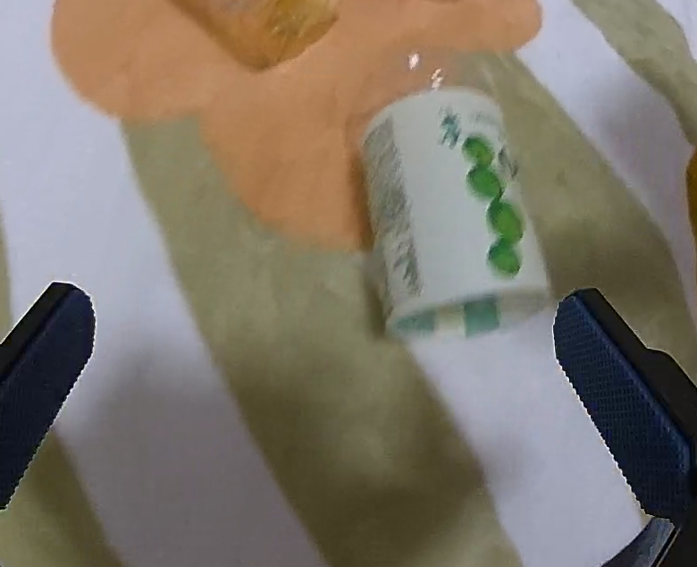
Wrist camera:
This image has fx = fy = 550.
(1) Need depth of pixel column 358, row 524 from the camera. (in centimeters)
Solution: I'd say 21.4 centimeters.
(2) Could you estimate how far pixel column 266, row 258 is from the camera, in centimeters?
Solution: It's roughly 24.3 centimeters from the lens.
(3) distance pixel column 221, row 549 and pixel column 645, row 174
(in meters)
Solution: approx 0.294 meters
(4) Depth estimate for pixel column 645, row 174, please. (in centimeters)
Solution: About 29.0 centimeters.
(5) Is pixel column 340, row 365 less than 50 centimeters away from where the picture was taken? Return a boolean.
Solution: true
